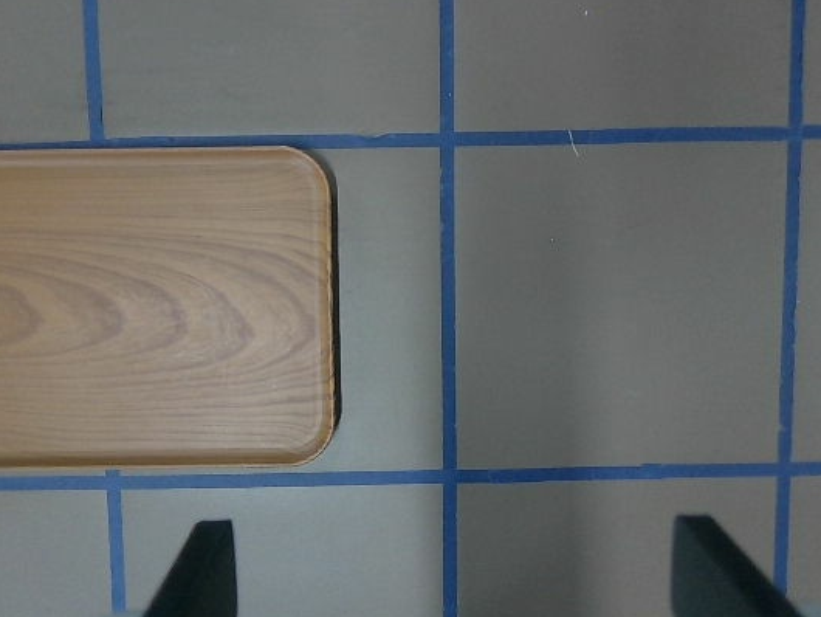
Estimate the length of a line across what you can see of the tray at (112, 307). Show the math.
Physical size: about 22.4 cm
Edges: (112, 151), (115, 465)
Apparent size = sqrt((115 - 112)^2 + (465 - 151)^2) = 314 px
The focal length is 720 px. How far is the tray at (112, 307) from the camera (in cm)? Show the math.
Distance from the camera = focal length * physical size / apparent size = 720 * 22.4 / 314 = 51.4 cm
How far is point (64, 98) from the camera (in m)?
0.497
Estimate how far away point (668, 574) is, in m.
0.527
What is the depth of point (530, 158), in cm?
50.2
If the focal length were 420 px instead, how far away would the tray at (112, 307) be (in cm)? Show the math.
Distance from the camera = focal length * physical size / apparent size = 420 * 22.4 / 314 = 30.0 cm
